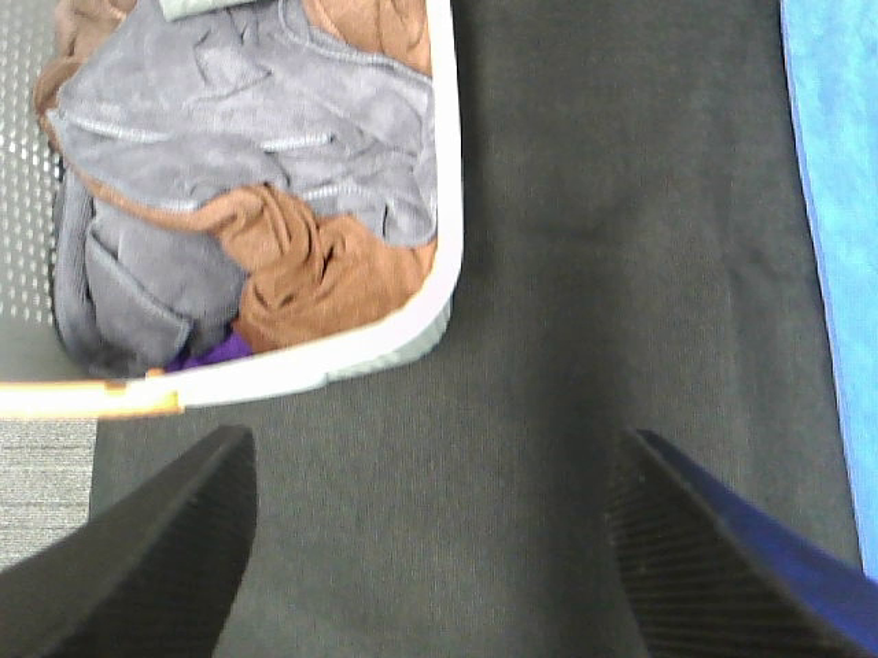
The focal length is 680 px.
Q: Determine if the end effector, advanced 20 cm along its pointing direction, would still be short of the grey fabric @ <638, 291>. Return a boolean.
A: true
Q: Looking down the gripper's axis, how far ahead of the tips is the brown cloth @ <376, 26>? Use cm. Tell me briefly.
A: It's 37.0 cm.
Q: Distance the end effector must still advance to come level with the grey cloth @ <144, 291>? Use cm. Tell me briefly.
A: 27.7 cm along the approach axis.
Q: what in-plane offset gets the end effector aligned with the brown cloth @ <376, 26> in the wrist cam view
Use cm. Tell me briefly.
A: It needs 3.3 cm left and 8.1 cm up.
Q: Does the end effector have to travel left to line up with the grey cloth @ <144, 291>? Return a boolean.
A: true
